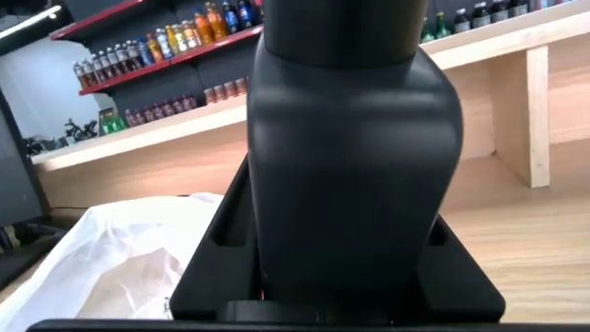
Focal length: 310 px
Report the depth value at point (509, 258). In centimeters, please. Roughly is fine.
28 cm, roughly.
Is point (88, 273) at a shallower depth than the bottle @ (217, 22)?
Yep
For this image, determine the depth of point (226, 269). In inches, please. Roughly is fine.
3 in from the camera.
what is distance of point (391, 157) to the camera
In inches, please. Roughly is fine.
2 in.
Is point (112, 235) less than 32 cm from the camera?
Nope
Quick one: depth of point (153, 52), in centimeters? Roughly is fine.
Point (153, 52) sits about 187 cm away.
